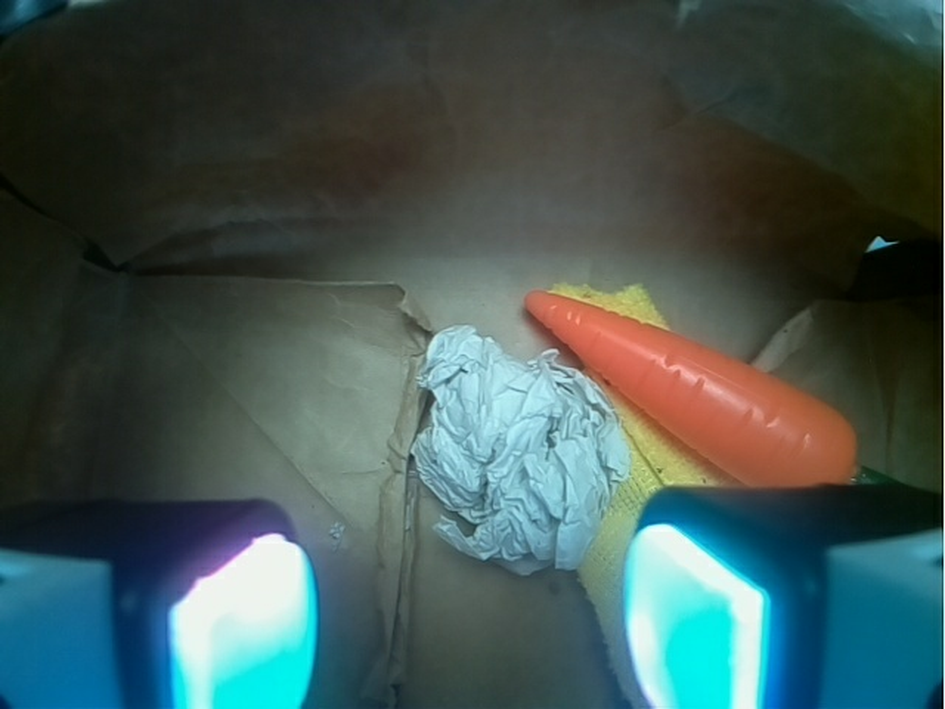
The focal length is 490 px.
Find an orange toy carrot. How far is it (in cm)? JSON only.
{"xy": [765, 432], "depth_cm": 12.0}
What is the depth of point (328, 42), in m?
0.096
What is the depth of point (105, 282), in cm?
13.7
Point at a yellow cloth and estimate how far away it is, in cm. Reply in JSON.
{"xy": [665, 461], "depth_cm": 13.9}
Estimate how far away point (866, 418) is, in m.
0.147
